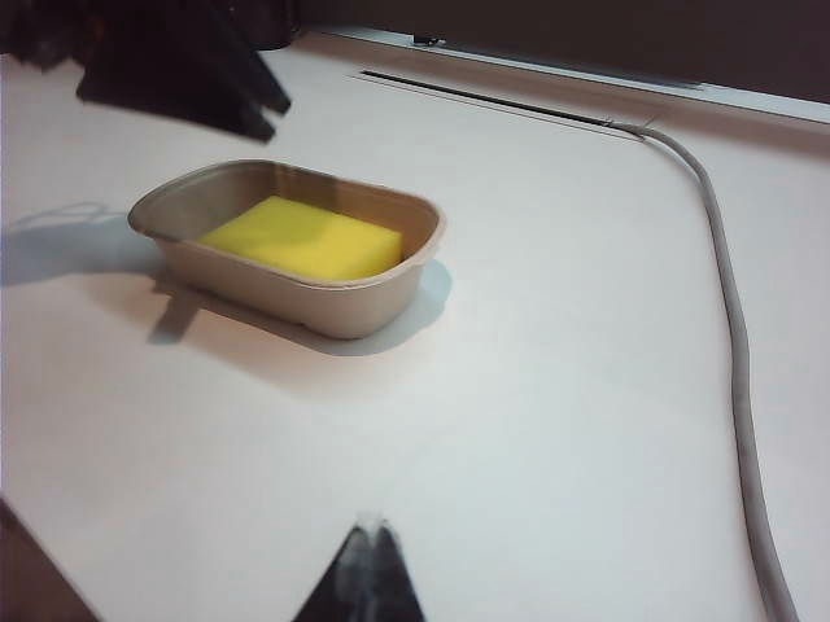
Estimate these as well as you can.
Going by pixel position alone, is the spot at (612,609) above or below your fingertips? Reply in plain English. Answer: In the 2D image, the spot at (612,609) is below the fingertips.
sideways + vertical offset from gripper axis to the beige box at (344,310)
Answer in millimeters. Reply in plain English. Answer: To center the beige box at (344,310) on the tool axis, the gripper moves 35 mm to the left and 77 mm down.
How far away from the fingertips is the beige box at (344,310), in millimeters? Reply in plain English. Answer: The distance from the fingertips to the beige box at (344,310) is 212 mm.
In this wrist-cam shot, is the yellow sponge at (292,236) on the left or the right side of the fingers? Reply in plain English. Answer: Relative to the gripper, the yellow sponge at (292,236) is on the left.
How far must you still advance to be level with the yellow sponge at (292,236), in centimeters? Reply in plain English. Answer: Measured along the approach axis, the fingertips are short of the yellow sponge at (292,236) by 27 cm.
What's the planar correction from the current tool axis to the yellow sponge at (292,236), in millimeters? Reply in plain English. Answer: The in-plane displacement from the gripper axis to the yellow sponge at (292,236) amounts to 76 mm to the left and 69 mm down.
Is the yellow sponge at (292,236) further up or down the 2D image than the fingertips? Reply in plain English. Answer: In the 2D image, the yellow sponge at (292,236) appears further up.
